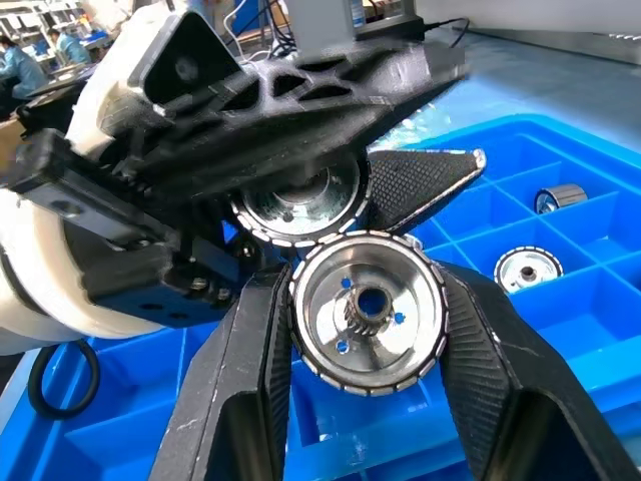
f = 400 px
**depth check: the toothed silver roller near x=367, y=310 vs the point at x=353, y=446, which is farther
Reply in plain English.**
In this photo, of the toothed silver roller near x=367, y=310 and the point at x=353, y=446, the more distant one is the point at x=353, y=446.

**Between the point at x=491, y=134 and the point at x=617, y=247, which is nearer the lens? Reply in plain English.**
Between the point at x=617, y=247 and the point at x=491, y=134, the one closer to the camera is the point at x=617, y=247.

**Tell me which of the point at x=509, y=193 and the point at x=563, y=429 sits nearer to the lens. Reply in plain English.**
Of the point at x=509, y=193 and the point at x=563, y=429, the camera is closer to the point at x=563, y=429.

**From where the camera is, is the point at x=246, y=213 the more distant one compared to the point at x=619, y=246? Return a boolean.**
False

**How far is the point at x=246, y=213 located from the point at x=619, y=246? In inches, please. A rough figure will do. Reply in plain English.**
Measured point to point, the point at x=246, y=213 and the point at x=619, y=246 are 9 inches apart.

